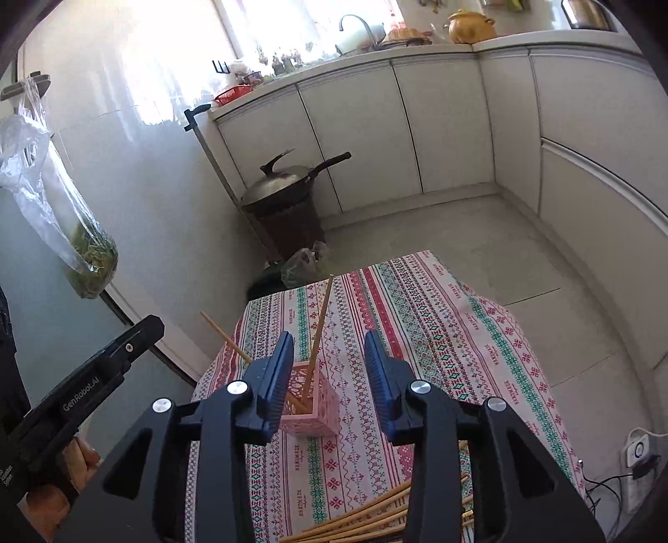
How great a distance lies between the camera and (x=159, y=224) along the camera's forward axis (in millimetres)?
601

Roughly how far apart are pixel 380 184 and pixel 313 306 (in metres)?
0.815

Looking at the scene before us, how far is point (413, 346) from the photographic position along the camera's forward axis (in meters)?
0.371

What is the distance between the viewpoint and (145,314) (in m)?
0.401

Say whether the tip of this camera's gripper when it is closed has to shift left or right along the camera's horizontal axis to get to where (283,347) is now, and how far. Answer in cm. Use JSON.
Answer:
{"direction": "left", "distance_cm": 2.2}

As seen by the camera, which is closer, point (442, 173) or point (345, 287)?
point (345, 287)

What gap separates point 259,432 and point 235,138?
1.200 meters

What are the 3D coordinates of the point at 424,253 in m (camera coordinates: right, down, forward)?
(0.207, -0.050, 0.537)

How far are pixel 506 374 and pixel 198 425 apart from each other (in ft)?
1.235

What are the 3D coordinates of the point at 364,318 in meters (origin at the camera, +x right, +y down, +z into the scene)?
(0.062, 0.076, 0.450)

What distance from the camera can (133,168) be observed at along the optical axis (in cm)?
50.7

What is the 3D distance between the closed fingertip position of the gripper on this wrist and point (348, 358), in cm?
28.7

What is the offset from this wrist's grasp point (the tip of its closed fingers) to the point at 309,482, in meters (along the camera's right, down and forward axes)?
(-0.029, 0.239, 0.132)

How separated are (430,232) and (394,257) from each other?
216 millimetres

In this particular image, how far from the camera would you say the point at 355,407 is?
0.335 meters

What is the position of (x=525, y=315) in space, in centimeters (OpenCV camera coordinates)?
(57.0, 11.4, 58.7)

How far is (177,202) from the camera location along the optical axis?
0.688 m

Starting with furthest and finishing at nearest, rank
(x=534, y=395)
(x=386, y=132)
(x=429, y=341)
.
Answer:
(x=386, y=132)
(x=429, y=341)
(x=534, y=395)

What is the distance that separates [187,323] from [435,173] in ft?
3.806

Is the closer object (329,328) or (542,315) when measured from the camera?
(329,328)

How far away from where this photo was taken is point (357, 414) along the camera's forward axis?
12.79 inches

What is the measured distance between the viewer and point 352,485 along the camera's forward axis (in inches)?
9.60

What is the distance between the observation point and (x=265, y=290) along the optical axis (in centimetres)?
99.2

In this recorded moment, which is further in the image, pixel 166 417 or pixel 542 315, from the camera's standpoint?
pixel 542 315

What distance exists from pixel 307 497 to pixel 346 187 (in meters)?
1.138

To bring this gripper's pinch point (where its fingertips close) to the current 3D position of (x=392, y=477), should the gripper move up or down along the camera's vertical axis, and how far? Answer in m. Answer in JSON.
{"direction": "down", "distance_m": 0.212}

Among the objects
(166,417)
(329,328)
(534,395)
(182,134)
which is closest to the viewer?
(166,417)
